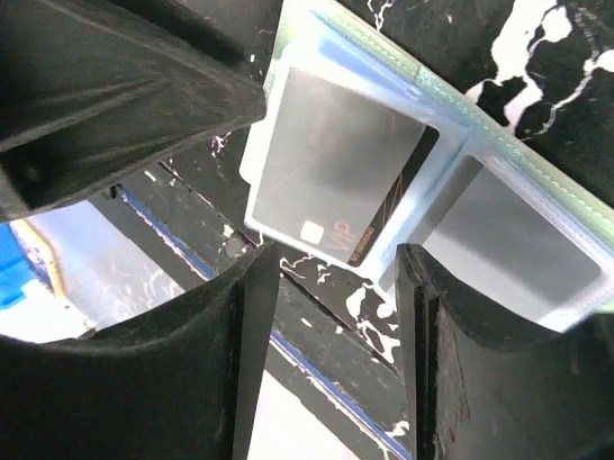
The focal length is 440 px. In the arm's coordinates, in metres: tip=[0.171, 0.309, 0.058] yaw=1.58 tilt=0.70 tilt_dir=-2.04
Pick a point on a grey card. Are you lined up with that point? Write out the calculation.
Grey card: at (506, 253)
Going straight down, the gripper lands at: (387, 208)
Offset right in the picture ≈ 0.047 m
Offset up in the picture ≈ 0.003 m
Picture right, in the arm's axes = (cos(yaw), sin(yaw)) = (cos(1.58), sin(1.58)) = (-0.009, 1.000)
Picture up, in the arm's axes = (-sin(yaw), cos(yaw)) = (-1.000, -0.009)
Move = offset right * picture right + offset up * picture up = 0.047 * (-0.009, 1.000) + 0.003 * (-1.000, -0.009) = (-0.003, 0.047) m
Goal = tip + move = (0.171, 0.309) + (-0.003, 0.047) = (0.168, 0.356) m
Distance to move = sqrt((-0.003)^2 + 0.047^2) = 0.047 m
Lined up (within 0.02 m)? 0.047 >= 0.02, so no
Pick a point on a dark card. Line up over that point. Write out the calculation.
Dark card: at (332, 169)
Going straight down, the gripper lands at: (387, 208)
Offset right in the picture ≈ -0.023 m
Offset up in the picture ≈ 0.011 m
Picture right, in the arm's axes = (cos(yaw), sin(yaw)) = (cos(1.58), sin(1.58)) = (-0.009, 1.000)
Picture up, in the arm's axes = (-sin(yaw), cos(yaw)) = (-1.000, -0.009)
Move = offset right * picture right + offset up * picture up = -0.023 * (-0.009, 1.000) + 0.011 * (-1.000, -0.009) = (-0.011, -0.023) m
Goal = tip + move = (0.171, 0.309) + (-0.011, -0.023) = (0.160, 0.286) m
Distance to move = sqrt((-0.011)^2 + (-0.023)^2) = 0.025 m
Lined up before moving (within 0.02 m)? 0.025 >= 0.02, so no
